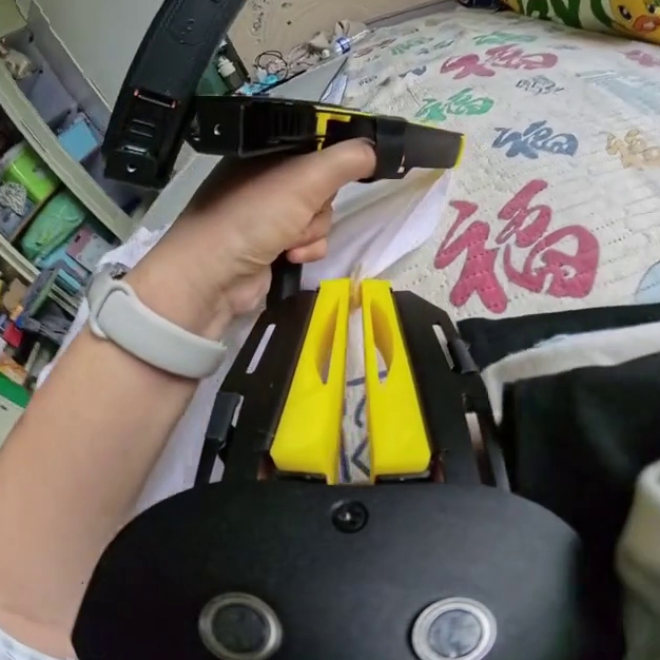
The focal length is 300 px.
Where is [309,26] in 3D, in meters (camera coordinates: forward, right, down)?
(1.216, -0.171, -1.801)

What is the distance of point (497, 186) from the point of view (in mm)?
227

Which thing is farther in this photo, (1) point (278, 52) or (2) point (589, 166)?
(1) point (278, 52)

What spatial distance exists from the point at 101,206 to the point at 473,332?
2.658 m

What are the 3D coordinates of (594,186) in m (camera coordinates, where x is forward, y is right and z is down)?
(0.174, 0.227, -0.116)

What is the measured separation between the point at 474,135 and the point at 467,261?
195mm

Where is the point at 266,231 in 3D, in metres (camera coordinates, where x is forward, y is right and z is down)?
(0.141, -0.032, -0.048)

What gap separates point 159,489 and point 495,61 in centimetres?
79.5

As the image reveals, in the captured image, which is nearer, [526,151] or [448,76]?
[526,151]

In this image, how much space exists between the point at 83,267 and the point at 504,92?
268.8cm

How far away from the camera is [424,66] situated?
0.453 m

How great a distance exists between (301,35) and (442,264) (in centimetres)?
203.2

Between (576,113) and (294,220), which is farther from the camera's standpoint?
(576,113)

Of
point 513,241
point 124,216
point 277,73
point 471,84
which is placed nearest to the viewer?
point 513,241

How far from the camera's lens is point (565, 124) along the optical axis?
217 mm

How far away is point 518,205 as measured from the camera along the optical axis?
207 millimetres

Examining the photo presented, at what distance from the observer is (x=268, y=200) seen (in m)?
0.137

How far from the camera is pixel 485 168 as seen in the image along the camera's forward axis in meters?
0.243

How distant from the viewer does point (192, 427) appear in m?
0.244

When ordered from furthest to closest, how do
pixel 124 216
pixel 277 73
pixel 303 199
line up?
1. pixel 124 216
2. pixel 277 73
3. pixel 303 199

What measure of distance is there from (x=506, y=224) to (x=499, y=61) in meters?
0.464

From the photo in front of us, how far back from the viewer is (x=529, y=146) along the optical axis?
22.9 cm

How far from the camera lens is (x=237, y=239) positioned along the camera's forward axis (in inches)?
5.49
